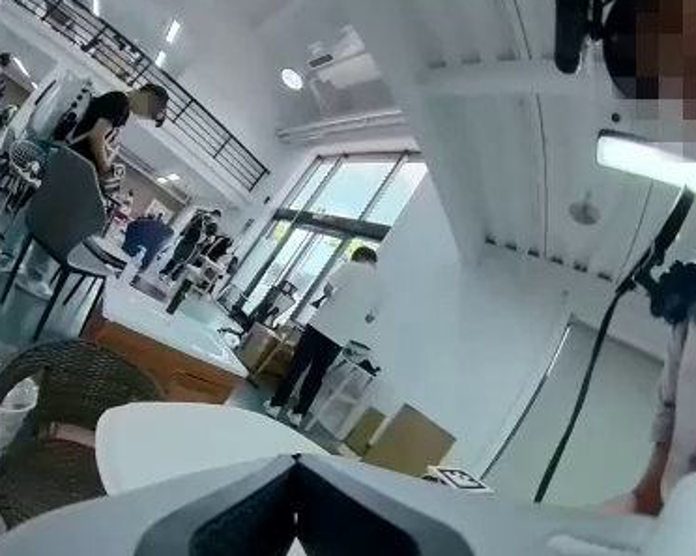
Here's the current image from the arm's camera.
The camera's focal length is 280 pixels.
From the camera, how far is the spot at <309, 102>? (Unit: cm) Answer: about 760.8 cm
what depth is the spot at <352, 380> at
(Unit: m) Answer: about 2.600 m
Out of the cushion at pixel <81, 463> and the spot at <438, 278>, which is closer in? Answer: the cushion at pixel <81, 463>
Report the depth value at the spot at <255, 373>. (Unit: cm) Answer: about 298.6 cm
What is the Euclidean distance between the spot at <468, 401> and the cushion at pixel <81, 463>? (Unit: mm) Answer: about 2884 mm
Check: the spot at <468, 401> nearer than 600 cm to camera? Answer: yes
